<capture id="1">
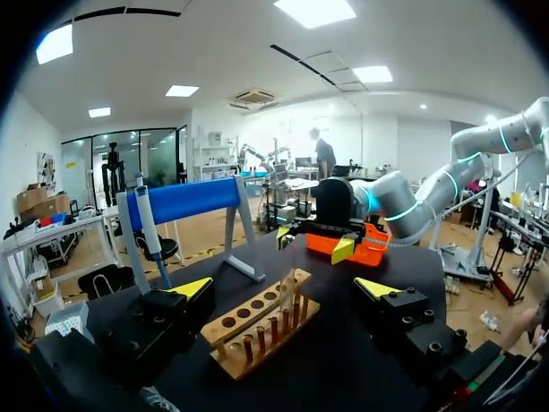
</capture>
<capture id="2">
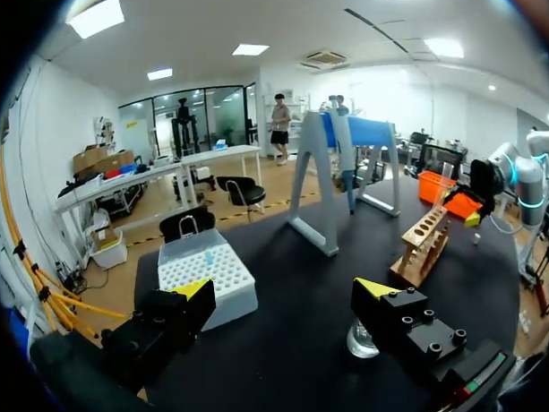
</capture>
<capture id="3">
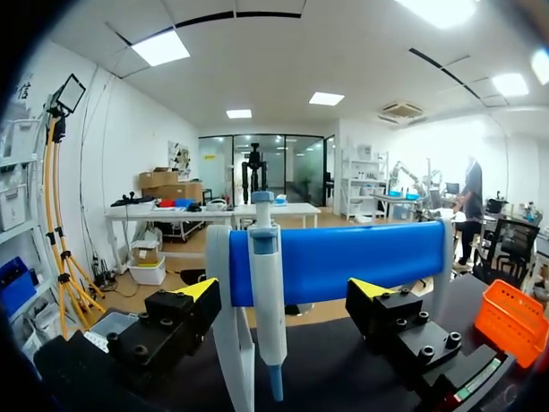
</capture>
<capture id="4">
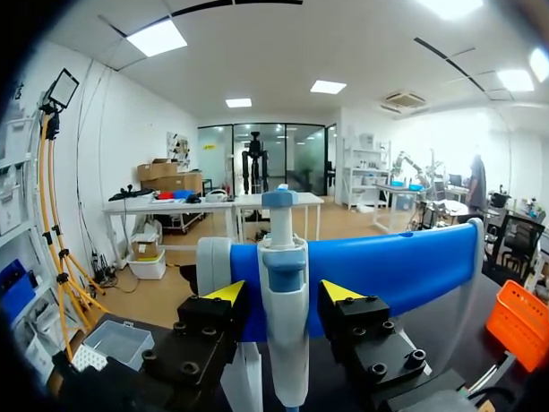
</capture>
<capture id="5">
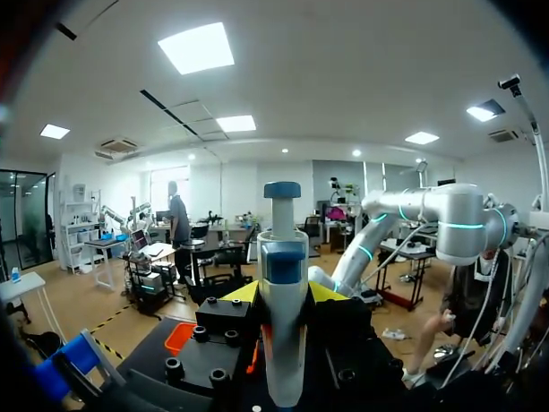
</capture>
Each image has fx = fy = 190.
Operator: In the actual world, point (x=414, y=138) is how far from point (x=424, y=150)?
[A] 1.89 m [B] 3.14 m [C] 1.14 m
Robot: C
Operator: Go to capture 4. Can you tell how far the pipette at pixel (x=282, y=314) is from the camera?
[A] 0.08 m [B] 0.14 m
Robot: A
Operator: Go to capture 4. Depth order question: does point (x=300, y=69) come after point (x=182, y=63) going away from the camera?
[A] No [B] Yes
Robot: B
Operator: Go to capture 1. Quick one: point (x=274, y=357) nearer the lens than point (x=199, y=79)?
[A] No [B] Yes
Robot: B
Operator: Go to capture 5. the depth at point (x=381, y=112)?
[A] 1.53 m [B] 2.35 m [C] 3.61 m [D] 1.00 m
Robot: B
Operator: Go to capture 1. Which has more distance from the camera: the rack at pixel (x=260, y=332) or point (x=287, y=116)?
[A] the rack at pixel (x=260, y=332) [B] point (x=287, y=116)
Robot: B
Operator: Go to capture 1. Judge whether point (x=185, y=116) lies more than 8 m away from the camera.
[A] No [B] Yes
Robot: A
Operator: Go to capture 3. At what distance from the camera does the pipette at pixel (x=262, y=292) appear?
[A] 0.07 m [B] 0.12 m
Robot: B
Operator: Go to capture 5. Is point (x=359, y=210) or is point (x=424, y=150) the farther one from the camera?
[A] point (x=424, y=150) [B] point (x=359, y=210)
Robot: A
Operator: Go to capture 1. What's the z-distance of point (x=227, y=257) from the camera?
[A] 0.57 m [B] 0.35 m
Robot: A
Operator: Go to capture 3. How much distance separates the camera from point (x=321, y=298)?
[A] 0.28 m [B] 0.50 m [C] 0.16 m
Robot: C
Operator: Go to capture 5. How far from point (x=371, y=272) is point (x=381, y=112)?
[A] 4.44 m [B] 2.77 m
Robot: B
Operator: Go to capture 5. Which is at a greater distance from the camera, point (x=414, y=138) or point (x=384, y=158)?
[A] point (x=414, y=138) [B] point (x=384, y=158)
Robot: B
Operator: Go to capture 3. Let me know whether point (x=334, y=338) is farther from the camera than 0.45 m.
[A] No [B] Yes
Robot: A
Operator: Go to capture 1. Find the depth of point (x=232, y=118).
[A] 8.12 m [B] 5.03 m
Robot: B
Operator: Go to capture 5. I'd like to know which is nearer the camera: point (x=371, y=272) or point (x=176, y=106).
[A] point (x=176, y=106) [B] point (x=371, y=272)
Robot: A
